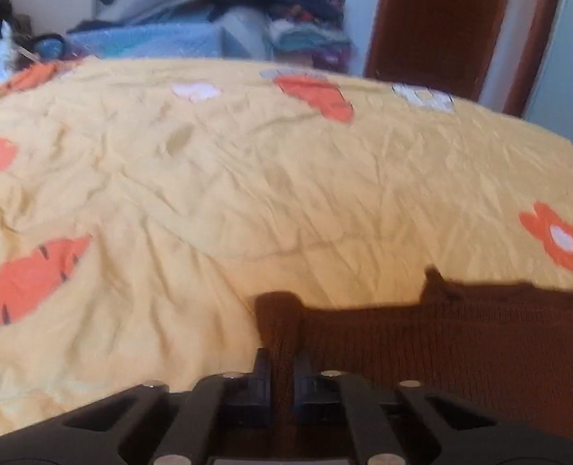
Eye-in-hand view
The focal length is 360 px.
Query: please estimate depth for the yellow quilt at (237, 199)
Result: 10.0 inches
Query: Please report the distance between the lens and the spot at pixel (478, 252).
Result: 9.7 inches
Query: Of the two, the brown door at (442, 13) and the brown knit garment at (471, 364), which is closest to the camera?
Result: The brown knit garment
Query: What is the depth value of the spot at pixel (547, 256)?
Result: 10.1 inches
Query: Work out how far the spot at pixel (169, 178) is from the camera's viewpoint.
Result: 10.3 inches
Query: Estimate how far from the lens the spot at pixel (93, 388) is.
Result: 5.4 inches
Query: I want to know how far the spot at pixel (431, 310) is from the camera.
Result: 6.9 inches
